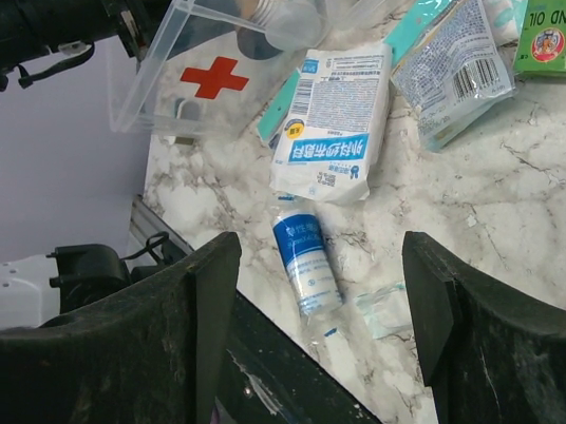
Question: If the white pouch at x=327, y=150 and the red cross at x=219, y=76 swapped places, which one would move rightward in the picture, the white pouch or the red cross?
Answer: the red cross

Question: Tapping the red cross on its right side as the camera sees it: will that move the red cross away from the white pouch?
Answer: yes

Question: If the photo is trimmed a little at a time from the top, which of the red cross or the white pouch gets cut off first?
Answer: the red cross

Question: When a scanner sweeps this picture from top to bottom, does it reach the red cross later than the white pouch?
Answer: no

